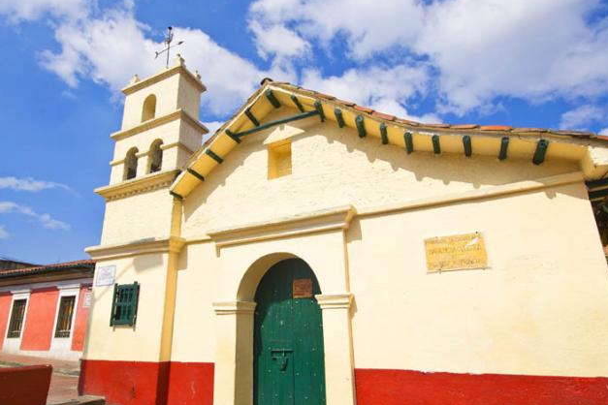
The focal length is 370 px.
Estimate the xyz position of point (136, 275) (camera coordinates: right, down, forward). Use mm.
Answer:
(-3281, 1426, 6874)

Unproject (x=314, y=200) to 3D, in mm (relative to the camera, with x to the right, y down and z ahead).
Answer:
(162, -35, 6101)

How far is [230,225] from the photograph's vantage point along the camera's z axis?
21.8ft

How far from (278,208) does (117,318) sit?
3807 millimetres

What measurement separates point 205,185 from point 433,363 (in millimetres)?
5034

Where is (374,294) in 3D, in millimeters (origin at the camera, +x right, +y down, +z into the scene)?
(997, 1310, 5238)

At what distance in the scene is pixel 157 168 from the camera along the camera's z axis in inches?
313

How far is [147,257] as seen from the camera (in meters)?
6.90

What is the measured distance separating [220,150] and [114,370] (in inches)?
181

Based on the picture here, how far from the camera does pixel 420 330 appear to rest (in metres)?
4.86

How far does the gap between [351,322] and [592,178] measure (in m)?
3.50

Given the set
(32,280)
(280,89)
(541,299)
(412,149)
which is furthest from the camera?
(32,280)

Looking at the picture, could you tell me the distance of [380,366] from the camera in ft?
16.2

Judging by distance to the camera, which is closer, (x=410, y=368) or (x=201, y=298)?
(x=410, y=368)

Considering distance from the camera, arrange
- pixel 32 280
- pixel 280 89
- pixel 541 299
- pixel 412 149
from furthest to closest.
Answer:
pixel 32 280
pixel 280 89
pixel 412 149
pixel 541 299

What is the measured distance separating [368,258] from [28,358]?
1408 centimetres

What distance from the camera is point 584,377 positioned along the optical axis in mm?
4082

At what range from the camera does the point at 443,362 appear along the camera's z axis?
4.65 m

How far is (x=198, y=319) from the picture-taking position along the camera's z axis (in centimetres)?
633

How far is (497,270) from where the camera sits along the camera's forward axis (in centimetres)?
474

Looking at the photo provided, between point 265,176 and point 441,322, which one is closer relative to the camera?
point 441,322

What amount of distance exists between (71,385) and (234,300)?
589 cm
